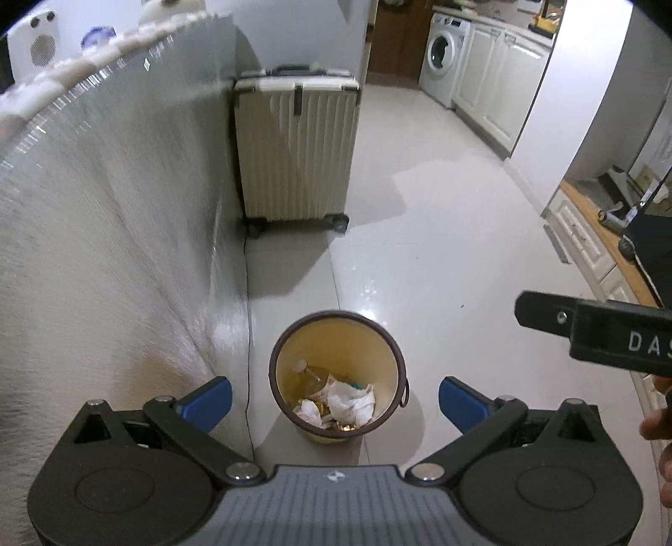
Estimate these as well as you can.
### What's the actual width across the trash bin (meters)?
0.25

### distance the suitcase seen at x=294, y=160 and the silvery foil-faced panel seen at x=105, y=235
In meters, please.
0.78

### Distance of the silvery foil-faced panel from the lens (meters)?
0.16

